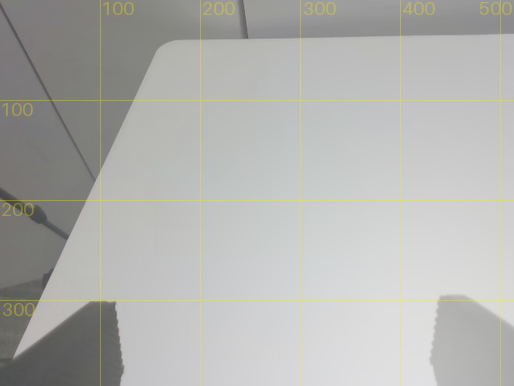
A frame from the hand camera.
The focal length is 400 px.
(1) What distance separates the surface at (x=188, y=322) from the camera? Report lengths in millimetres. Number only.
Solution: 299
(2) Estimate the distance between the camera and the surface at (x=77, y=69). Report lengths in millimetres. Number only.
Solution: 609
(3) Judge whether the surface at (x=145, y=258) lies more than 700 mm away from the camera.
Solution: No
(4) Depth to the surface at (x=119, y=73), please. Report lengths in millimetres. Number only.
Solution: 618
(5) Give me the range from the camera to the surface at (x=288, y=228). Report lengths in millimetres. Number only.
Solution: 344
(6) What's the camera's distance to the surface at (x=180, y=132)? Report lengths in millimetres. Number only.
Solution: 431
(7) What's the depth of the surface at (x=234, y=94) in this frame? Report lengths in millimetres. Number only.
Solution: 465
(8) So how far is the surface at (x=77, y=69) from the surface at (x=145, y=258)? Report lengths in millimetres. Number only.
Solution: 400
